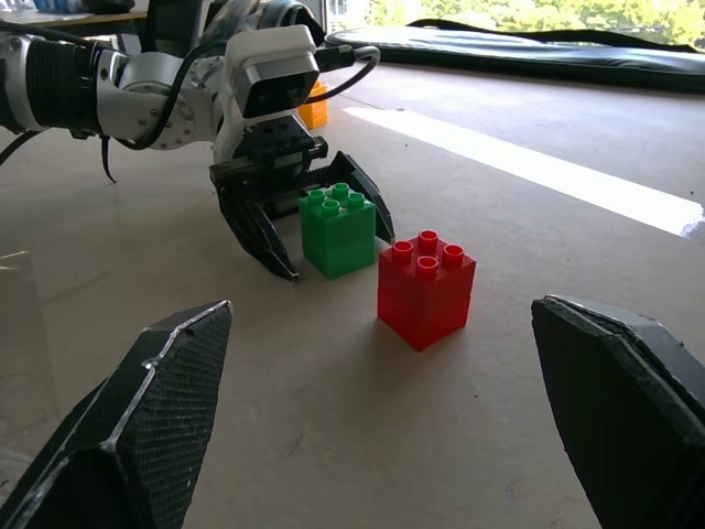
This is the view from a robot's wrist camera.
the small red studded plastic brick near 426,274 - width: 4 cm
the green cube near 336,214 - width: 4 cm
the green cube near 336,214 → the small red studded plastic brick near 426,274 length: 7 cm
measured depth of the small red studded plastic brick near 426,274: 18 cm
